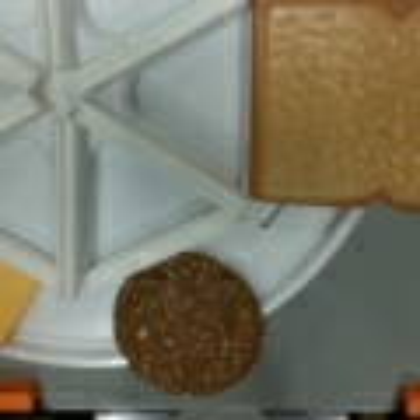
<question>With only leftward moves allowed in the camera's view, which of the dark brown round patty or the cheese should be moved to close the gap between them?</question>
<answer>the dark brown round patty</answer>
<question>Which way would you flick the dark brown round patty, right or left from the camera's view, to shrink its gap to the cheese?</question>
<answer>left</answer>
